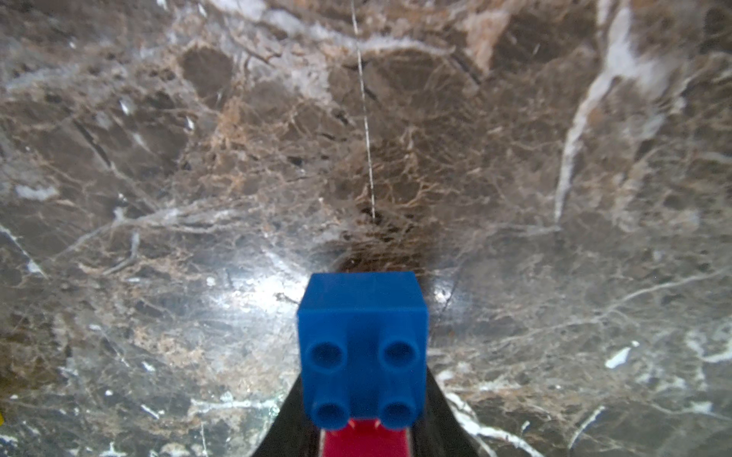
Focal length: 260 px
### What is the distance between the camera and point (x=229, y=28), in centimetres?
8 centimetres

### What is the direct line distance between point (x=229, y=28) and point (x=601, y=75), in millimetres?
114 millimetres

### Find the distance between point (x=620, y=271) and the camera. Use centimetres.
10 centimetres

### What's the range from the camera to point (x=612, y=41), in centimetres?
7 centimetres

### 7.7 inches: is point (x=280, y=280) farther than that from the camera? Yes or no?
No

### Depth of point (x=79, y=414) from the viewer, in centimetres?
13 centimetres

